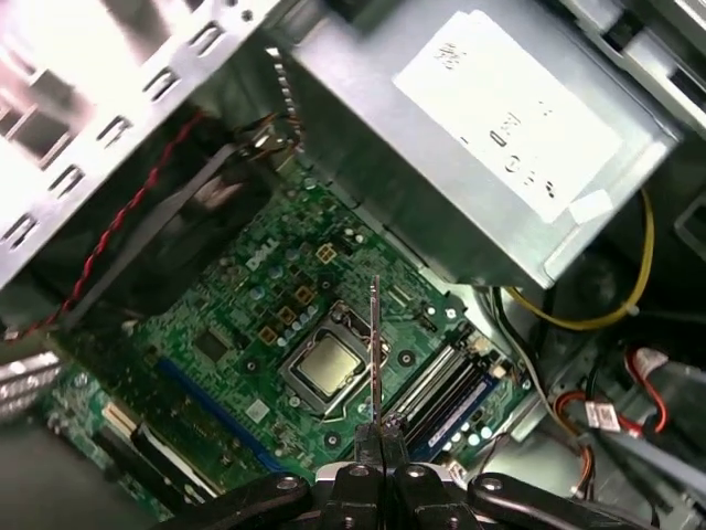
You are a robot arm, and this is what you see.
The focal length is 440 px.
[request] Please tell me the depth of the green motherboard at (x=244, y=287) as seen from the camera. I need it in mm.
[reply] It's 299 millimeters away.
[request] Please tell me the depth of the grey power supply box at (x=474, y=145) as seen from the camera. I need it in mm.
[reply] It's 161 millimeters away.
[request] Please tell me the depth of the spot at (x=292, y=61) as seen from the camera. I need it in mm.
[reply] It's 165 millimeters away.
[request] Please tell me the depth of the spot at (x=55, y=182) as seen from the camera. I need it in mm.
[reply] It's 140 millimeters away.
